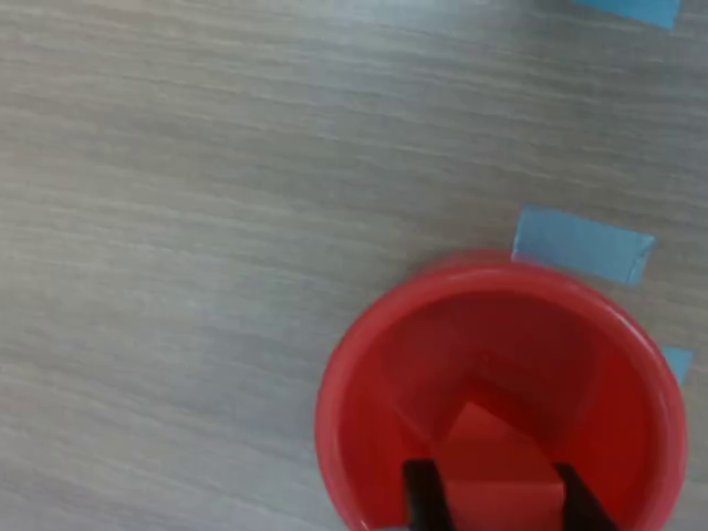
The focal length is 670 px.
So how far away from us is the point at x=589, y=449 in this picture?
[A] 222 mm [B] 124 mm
[A] 222 mm
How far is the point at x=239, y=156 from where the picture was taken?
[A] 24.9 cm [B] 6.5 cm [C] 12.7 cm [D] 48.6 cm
[A] 24.9 cm
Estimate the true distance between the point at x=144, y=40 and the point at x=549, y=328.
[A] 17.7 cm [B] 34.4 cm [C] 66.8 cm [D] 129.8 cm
[A] 17.7 cm
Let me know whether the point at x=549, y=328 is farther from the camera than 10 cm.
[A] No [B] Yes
[B] Yes
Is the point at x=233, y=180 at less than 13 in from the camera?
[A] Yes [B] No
[A] Yes
